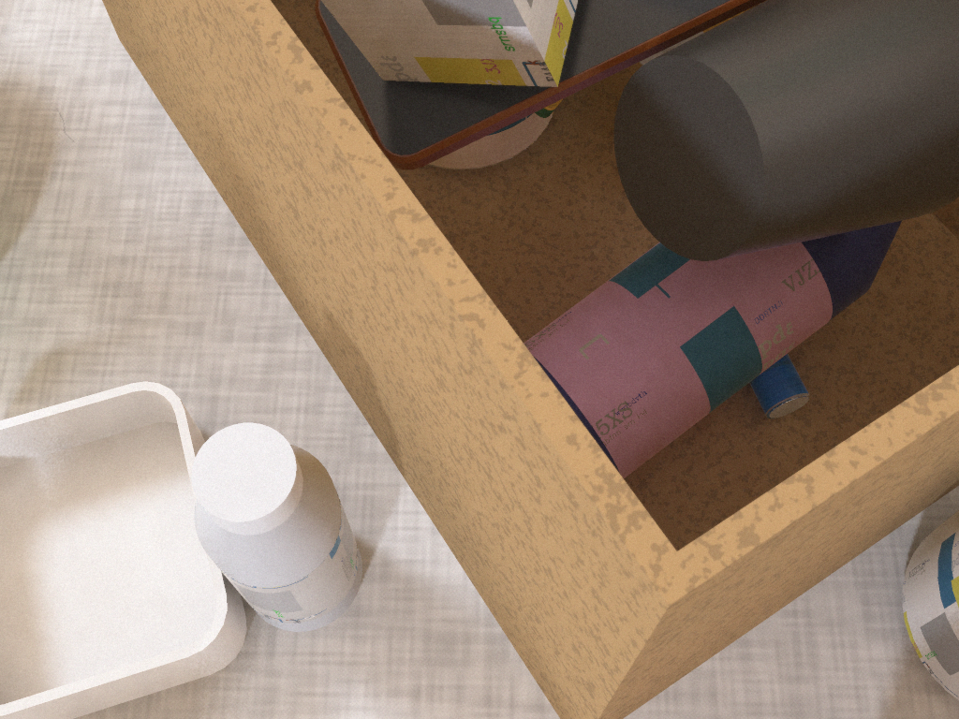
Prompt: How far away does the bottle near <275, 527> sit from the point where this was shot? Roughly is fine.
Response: 332 millimetres

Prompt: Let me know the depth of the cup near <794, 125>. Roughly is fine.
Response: 299 millimetres

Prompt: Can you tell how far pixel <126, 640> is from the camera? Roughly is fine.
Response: 412 millimetres

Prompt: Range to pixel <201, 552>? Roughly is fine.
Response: 426 millimetres

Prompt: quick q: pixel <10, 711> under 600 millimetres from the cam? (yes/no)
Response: yes

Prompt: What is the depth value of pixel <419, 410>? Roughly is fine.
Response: 326 millimetres

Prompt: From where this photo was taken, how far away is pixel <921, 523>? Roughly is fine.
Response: 431 millimetres

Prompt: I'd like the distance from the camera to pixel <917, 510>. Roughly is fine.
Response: 411 millimetres

